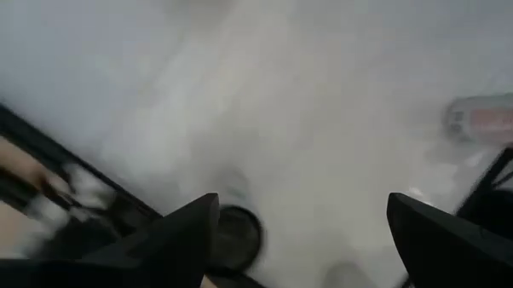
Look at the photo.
Robot, is the red canned beverage seen at [500, 119] under 24 in from your finger tips?
yes
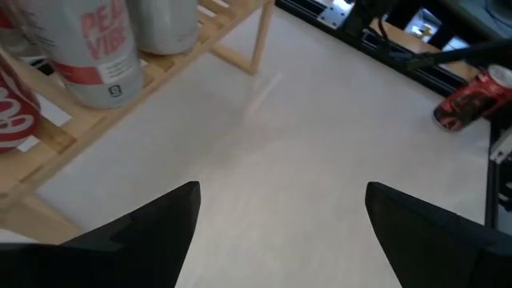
Robot, is the red can seen at [20, 109] under 4 in from your finger tips?
no
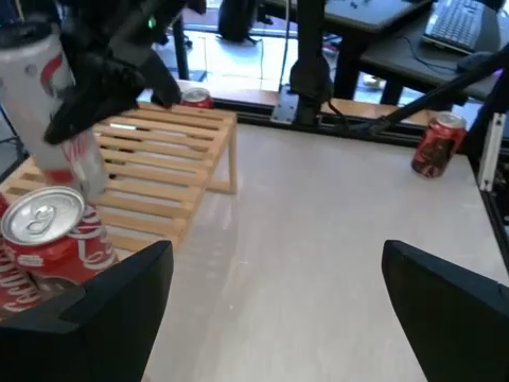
Robot, is the slim can seen at [19, 48] under 20 in from your finger tips?
yes
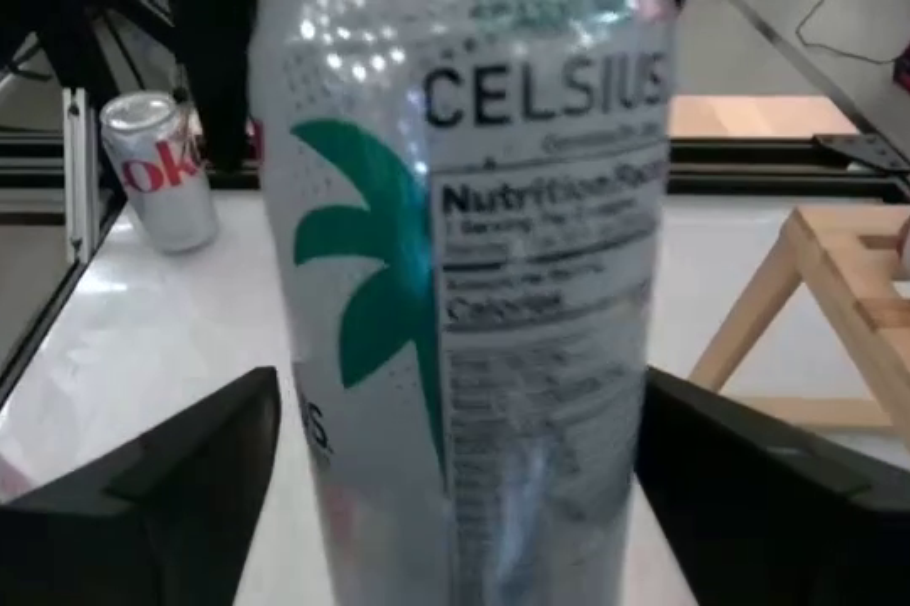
Robot, is the slim can seen at [462, 115] under 6.2 in from your finger tips?
yes
